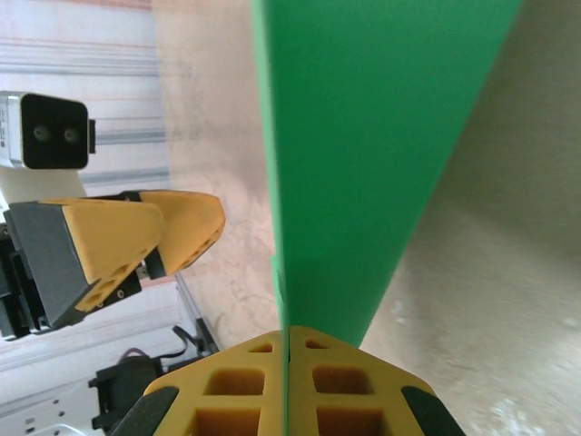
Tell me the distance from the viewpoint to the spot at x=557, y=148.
About 0.092m.
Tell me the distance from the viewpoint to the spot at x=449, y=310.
About 0.131m.
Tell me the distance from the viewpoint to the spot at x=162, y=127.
About 0.652m.
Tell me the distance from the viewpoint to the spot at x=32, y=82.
About 0.546m.
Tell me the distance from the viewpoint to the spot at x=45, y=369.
About 0.691m.
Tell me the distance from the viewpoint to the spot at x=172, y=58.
About 0.485m.
